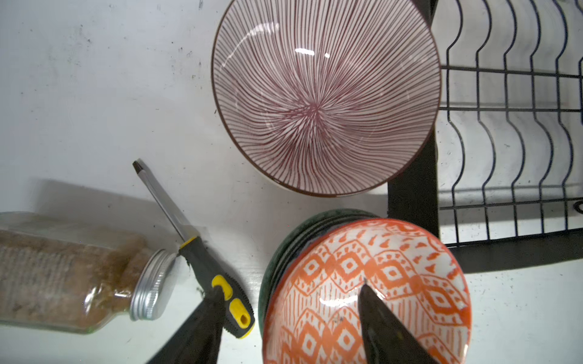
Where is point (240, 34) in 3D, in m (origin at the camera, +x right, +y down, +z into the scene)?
(-0.026, -0.070, 0.107)

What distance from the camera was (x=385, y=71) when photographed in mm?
127

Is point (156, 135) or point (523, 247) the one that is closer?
point (156, 135)

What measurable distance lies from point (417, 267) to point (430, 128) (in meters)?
0.08

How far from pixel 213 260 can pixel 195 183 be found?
0.203 ft

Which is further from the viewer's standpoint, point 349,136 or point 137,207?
point 137,207

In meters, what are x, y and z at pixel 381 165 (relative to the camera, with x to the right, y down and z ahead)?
(0.049, -0.006, 0.109)

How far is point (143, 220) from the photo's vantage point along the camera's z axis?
16.7 centimetres

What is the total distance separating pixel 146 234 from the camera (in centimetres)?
16.8

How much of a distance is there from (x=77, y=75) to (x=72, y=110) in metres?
0.03

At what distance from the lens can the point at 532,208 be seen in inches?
8.77

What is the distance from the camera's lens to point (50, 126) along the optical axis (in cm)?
15.9

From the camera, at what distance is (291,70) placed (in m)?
0.14

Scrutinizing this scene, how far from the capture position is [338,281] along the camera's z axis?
0.14 meters

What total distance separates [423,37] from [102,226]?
24.5cm

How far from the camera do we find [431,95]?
10.5cm

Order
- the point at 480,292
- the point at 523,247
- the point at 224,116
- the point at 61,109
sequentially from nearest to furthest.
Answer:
the point at 224,116, the point at 61,109, the point at 523,247, the point at 480,292
